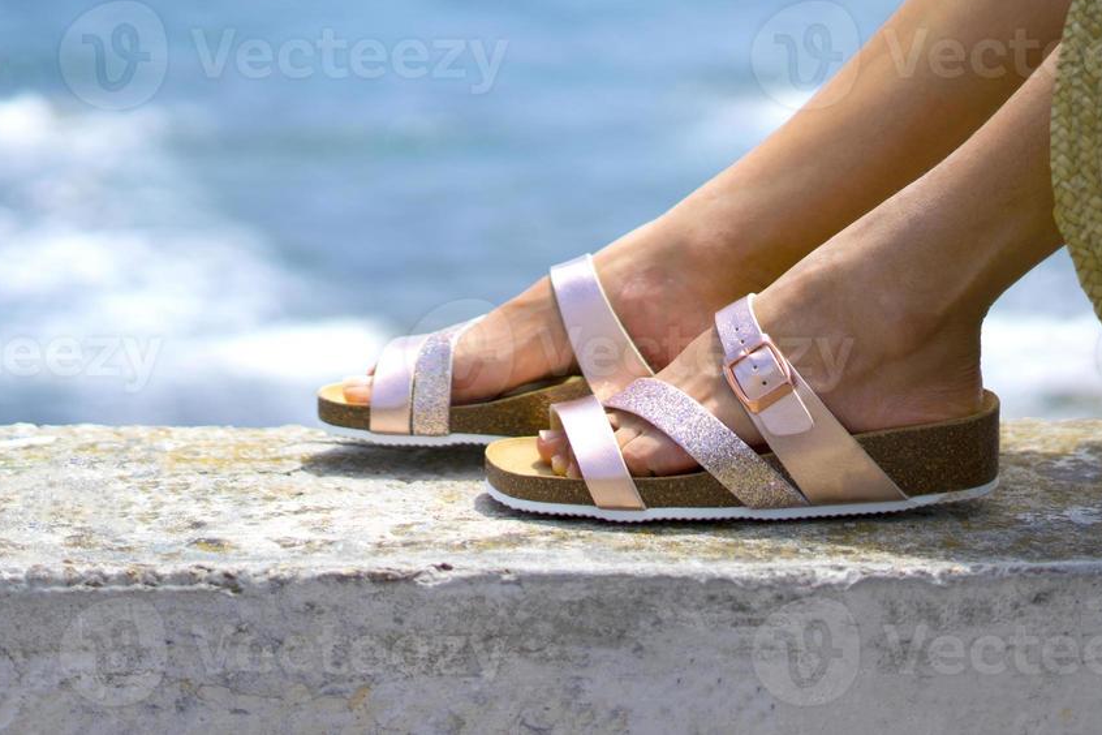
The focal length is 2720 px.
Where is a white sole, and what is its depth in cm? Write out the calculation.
Pixel: (734, 508)
Edge pixels: (496, 501), (997, 485)
Apparent size = √((997 - 496)² + (501 - 485)²) = 501 px
True size ≈ 24.8 cm
Depth = focal length × true size / apparent size = 2720 × 24.8 / 501 = 134.6 cm
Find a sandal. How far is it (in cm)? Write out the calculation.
Pixel: (741, 472)
Edge pixels: (489, 456), (997, 448)
Apparent size = √((997 - 489)² + (456 - 448)²) = 508 px
True size ≈ 25.1 cm
Depth = focal length × true size / apparent size = 2720 × 25.1 / 508 = 134.4 cm
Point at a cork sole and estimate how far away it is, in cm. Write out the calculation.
Pixel: (704, 497)
Edge pixels: (495, 497), (999, 461)
Apparent size = √((999 - 495)² + (497 - 461)²) = 505 px
True size ≈ 25.1 cm
Depth = focal length × true size / apparent size = 2720 × 25.1 / 505 = 135.2 cm
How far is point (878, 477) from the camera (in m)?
1.34
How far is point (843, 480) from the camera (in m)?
1.35
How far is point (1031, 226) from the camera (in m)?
1.33
